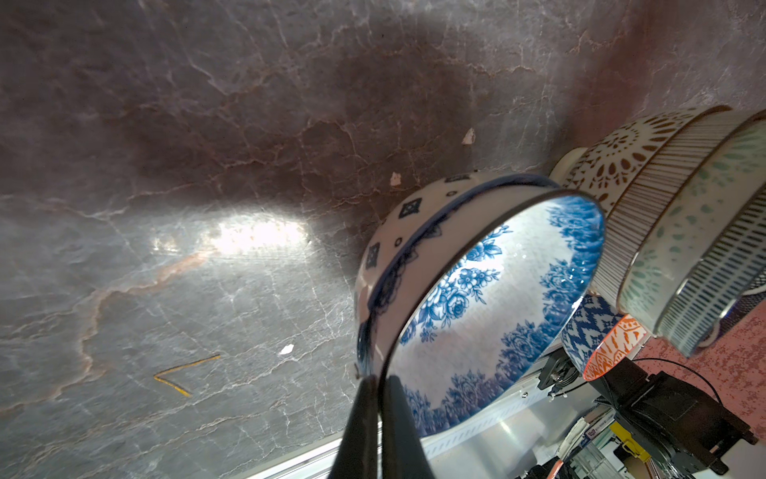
### To get my fingers lined up with the blue-and-white floral ceramic bowl at pixel (474, 296), which way and how far do I move sideways? Use centimeters.
Right by 5.7 cm.

### how far ahead along the gripper direction is the blue-and-white floral ceramic bowl at pixel (474, 296)
Use centimeters.
6.7 cm.

